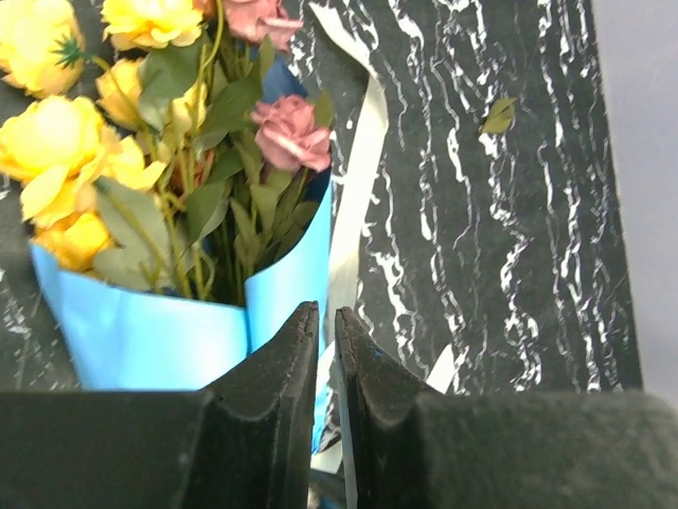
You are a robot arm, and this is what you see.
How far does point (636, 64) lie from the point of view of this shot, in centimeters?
about 56.6cm
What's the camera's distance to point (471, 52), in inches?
about 18.8in
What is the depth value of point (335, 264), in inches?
about 15.0in
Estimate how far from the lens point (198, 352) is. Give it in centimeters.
about 24.0cm
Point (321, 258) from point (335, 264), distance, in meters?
about 0.122m
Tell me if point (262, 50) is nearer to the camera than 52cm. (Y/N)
Y
